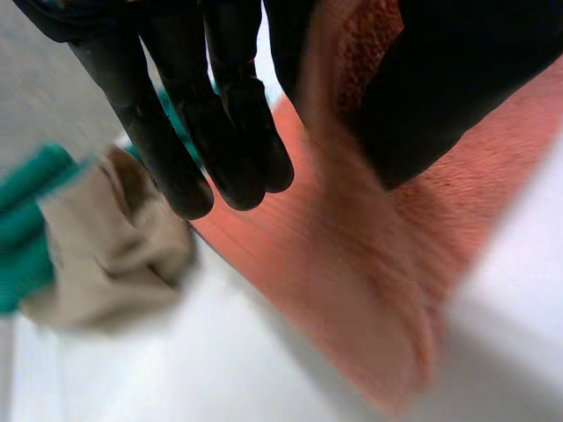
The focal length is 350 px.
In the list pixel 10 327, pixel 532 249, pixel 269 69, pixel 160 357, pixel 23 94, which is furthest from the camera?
pixel 23 94

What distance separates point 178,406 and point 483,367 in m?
0.194

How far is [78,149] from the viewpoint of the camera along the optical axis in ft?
2.220

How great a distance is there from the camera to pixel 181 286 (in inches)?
11.80

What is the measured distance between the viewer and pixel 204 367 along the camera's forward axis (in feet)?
0.812

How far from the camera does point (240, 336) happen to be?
251 mm

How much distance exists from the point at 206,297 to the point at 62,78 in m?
0.578

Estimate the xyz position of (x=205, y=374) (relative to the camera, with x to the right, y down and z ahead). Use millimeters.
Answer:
(-55, 115, 244)

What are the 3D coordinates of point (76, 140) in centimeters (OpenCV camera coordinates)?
(-40.1, -14.4, 67.0)

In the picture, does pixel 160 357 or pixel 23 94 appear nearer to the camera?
pixel 160 357

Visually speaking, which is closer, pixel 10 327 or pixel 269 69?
pixel 10 327

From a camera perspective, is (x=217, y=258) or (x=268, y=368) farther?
(x=217, y=258)

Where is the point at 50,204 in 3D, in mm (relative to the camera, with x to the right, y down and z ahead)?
(-177, -7, 262)

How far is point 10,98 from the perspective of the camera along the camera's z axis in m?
0.594

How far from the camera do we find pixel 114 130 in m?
0.701

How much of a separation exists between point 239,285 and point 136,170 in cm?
15.9

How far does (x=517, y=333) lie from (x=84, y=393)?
1.016 ft

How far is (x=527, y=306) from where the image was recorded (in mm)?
198

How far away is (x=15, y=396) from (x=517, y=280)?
40.2 centimetres

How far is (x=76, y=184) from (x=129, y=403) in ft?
0.568

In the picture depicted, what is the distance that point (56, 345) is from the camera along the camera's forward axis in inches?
12.24

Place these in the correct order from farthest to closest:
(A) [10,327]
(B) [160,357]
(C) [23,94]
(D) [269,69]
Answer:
1. (C) [23,94]
2. (D) [269,69]
3. (A) [10,327]
4. (B) [160,357]

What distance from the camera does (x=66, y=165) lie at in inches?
11.63
